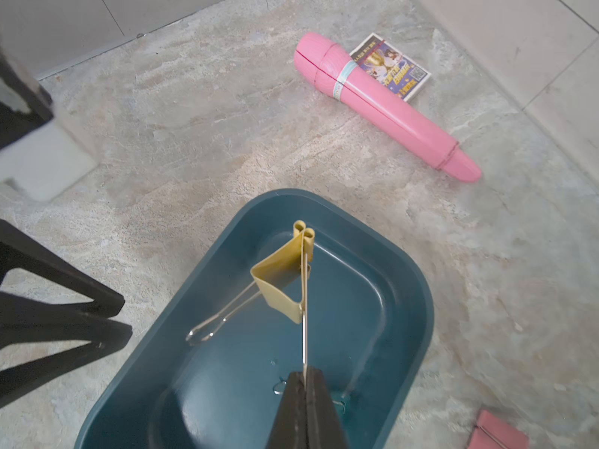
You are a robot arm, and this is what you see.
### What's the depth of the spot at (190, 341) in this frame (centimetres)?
about 22 cm

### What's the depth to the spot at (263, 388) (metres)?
about 0.21 m

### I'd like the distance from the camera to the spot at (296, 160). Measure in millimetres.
about 288 mm

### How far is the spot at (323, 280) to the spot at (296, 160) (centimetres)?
about 13 cm

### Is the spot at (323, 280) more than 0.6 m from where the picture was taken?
no

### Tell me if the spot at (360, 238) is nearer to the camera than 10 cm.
no

